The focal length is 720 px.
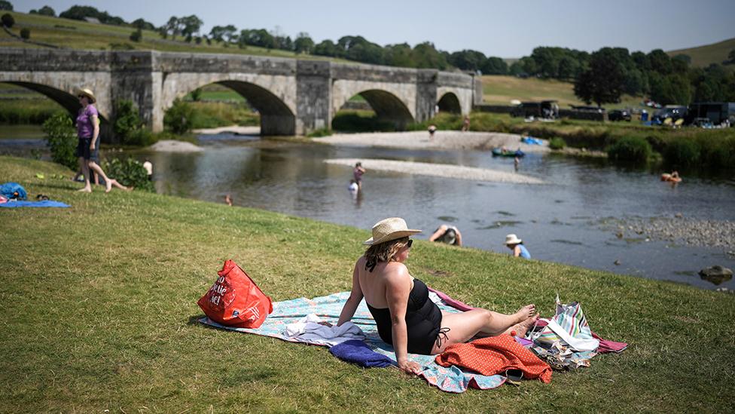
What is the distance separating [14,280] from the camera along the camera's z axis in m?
7.60

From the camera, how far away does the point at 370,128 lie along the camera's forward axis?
53.9 metres

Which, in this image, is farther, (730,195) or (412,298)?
(730,195)

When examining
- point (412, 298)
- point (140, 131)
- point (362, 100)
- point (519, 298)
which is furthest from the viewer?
point (362, 100)

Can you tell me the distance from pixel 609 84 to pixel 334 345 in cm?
6955

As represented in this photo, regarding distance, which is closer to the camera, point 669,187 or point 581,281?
point 581,281

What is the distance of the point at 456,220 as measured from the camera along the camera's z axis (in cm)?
2000

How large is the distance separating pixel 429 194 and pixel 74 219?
51.5 feet

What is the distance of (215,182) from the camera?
83.3 ft

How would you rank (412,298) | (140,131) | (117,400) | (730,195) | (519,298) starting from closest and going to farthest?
(117,400)
(412,298)
(519,298)
(730,195)
(140,131)

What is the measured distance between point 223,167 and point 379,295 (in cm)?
2451

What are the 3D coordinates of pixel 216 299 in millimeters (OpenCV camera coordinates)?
(-1398, 858, 6691)

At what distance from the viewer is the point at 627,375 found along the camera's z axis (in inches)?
234

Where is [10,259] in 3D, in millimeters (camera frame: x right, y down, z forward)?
(-4056, 598, 8203)

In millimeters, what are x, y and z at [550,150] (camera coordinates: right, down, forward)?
(10517, -3253, 41625)

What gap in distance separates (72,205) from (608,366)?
8.81 meters

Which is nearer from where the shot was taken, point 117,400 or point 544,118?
point 117,400

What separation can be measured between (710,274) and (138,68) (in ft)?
94.9

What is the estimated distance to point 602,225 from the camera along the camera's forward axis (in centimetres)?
1981

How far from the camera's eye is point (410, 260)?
1019 centimetres

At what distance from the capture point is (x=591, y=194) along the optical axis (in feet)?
84.3

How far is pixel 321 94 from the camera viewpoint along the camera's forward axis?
43875 millimetres

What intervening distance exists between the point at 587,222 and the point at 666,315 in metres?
12.7
